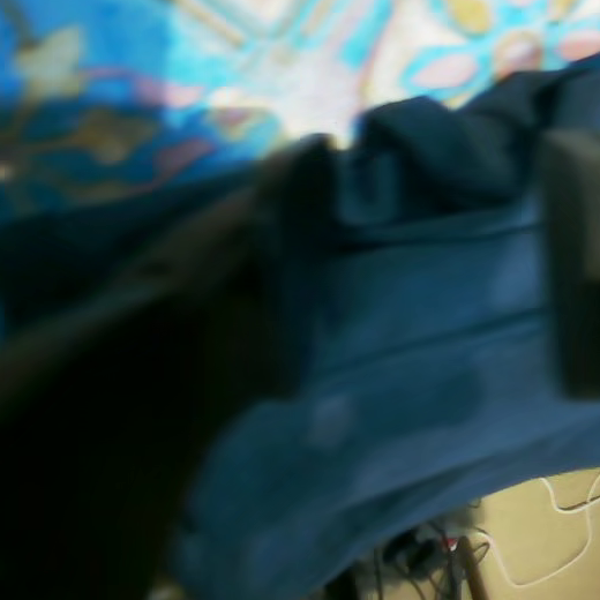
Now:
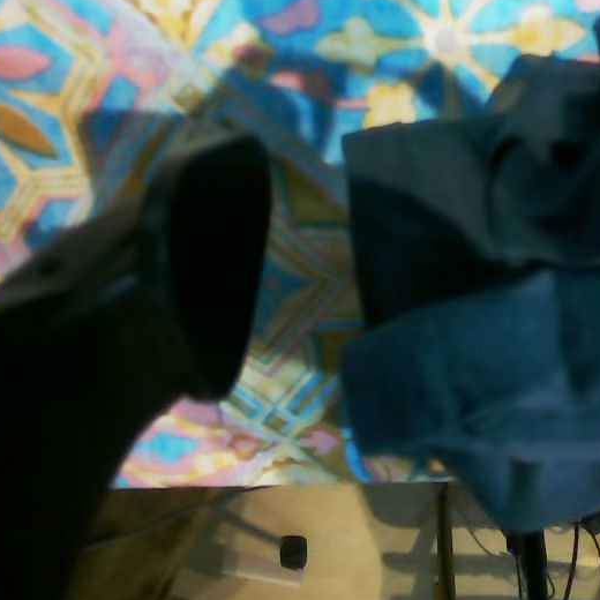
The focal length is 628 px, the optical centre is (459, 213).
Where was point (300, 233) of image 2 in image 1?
out of view
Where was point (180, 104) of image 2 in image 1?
out of view
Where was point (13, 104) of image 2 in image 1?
out of view
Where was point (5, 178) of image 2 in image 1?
out of view
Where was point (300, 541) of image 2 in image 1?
out of view
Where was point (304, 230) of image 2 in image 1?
out of view
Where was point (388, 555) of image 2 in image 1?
out of view
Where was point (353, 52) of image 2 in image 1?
out of view
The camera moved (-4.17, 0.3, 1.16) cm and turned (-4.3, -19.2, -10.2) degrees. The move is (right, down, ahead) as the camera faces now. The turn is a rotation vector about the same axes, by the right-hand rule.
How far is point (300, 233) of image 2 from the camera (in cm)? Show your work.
Same point in image 1: out of view, so can't triangulate
Estimated depth ≈ 16.5 cm
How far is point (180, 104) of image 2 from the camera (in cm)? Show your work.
Same point in image 1: out of view, so can't triangulate
Estimated depth ≈ 15.0 cm
